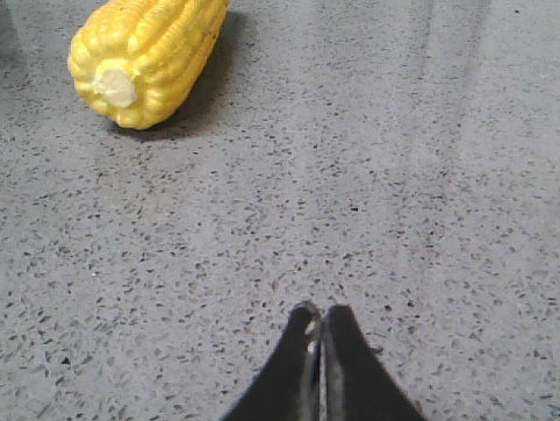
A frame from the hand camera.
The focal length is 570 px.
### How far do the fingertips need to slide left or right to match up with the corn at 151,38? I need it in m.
0.068 to the left

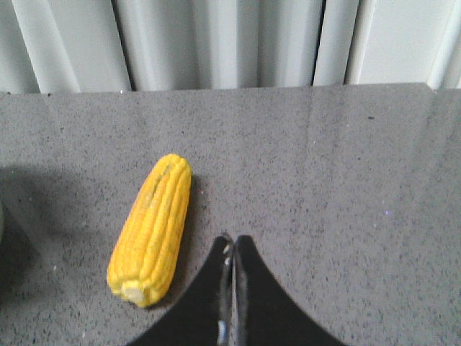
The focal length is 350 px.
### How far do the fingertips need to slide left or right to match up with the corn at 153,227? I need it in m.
0.062 to the left

